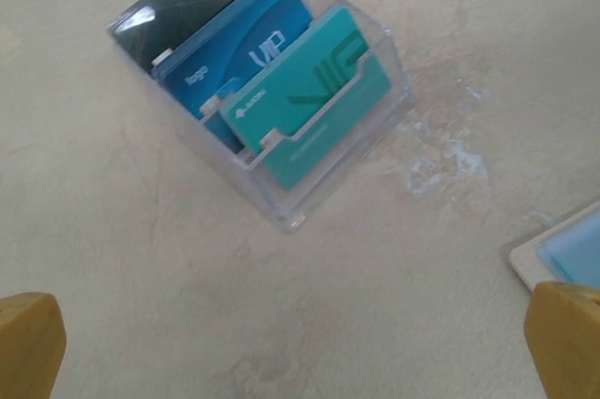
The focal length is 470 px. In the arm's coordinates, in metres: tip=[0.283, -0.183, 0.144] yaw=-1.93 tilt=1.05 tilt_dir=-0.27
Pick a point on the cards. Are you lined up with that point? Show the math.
Cards: at (268, 52)
Where the gripper would land if lowered vertically: (334, 382)
Gap right in the image ≈ -0.023 m
Gap up in the image ≈ 0.149 m
Image right, in the arm's axes = (cos(yaw), sin(yaw)) = (cos(-1.93), sin(-1.93)) = (-0.352, -0.936)
Image up, in the arm's axes = (-sin(yaw), cos(yaw)) = (0.936, -0.352)
Move = gap right × image right + gap up × image up = -0.023 × (-0.352, -0.936) + 0.149 × (0.936, -0.352) = (0.148, -0.031) m
Goal = tip + move = (0.283, -0.183) + (0.148, -0.031) = (0.431, -0.214) m
Distance to move = √(0.148² + (-0.031)²) = 0.151 m
Lined up (within 0.02 m)? 0.151 ≥ 0.02, so no
